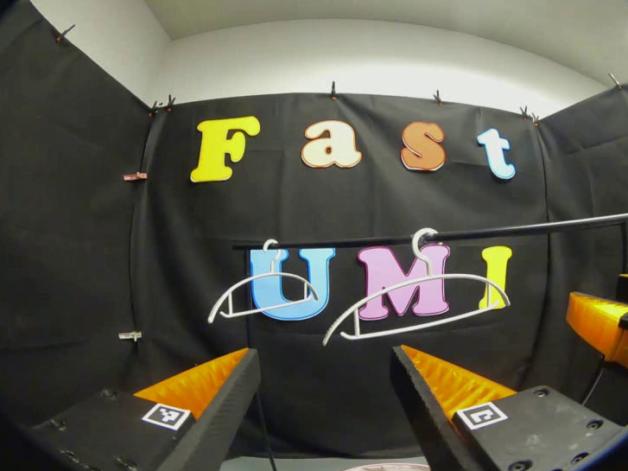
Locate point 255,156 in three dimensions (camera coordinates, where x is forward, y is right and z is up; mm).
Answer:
(1067, -242, 362)

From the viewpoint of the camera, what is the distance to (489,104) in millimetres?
1193

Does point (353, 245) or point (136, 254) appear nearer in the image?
point (353, 245)

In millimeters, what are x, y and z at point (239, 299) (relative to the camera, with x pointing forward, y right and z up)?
(974, -276, -270)

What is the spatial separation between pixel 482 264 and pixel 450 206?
1.006 feet

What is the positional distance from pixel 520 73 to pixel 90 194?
8.783 feet

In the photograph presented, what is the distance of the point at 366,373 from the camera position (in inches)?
35.85

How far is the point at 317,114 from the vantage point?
1114mm

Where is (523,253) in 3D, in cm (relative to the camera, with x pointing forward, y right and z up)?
(96.7, 92.9, -10.5)

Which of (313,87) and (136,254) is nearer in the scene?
(136,254)

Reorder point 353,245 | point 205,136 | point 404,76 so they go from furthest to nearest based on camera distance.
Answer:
point 404,76, point 205,136, point 353,245

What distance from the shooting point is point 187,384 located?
10.9 cm

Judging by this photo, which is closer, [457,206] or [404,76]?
[457,206]

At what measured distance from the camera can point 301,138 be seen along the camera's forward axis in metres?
1.089

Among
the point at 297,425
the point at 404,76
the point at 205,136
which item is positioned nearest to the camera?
the point at 297,425

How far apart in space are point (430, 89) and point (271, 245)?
4.225 ft

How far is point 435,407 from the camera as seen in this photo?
8.4 cm

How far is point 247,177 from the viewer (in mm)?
1051

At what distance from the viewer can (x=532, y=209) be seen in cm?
100.4

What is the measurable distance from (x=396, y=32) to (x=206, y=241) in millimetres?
2074

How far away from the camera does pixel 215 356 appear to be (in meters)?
0.947

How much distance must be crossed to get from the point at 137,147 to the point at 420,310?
1.406 metres

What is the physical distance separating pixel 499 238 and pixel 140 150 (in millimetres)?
1636
